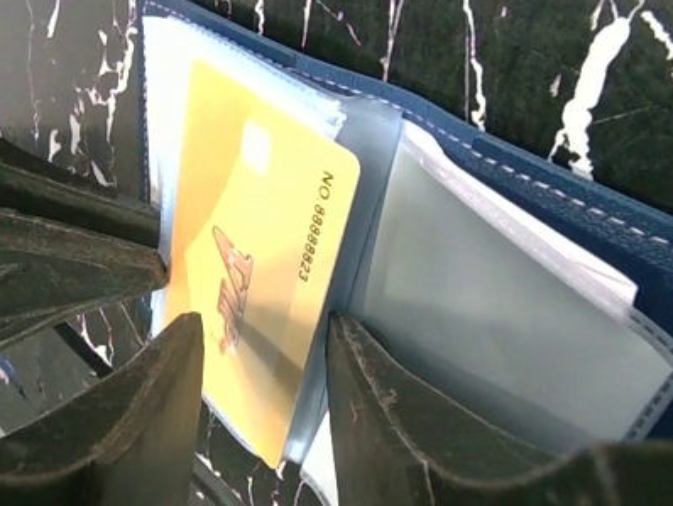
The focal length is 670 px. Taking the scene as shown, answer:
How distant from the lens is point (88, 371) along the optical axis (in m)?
0.279

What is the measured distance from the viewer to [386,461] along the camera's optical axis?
0.079 m

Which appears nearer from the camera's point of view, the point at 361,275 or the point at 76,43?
the point at 361,275

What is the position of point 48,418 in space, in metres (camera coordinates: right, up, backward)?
(-0.038, -0.022, -0.085)

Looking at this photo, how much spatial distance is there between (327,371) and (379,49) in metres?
0.070

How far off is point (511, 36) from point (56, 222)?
11.1 centimetres

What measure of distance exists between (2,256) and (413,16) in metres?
0.107

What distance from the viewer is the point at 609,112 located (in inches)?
4.10

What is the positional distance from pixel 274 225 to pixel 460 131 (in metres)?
0.042

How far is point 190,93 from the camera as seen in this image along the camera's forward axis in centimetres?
14.6

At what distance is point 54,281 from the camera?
0.162 metres

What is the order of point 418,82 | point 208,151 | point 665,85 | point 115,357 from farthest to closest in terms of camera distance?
1. point 115,357
2. point 208,151
3. point 418,82
4. point 665,85

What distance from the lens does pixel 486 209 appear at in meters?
0.113

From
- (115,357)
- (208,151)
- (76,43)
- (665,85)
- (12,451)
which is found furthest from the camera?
(115,357)

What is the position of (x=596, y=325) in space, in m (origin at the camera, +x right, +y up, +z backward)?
(0.039, -0.011, -0.105)

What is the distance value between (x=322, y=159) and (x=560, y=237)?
0.141 feet

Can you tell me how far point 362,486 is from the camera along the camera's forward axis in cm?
9.7

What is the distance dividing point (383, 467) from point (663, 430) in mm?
51

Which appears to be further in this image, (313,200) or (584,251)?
(313,200)

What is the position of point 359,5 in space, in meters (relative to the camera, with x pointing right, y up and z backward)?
(0.004, 0.048, -0.129)

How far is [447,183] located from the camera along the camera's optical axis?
11.8cm

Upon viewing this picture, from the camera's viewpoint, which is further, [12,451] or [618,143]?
[618,143]

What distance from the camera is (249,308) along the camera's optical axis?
0.499 ft
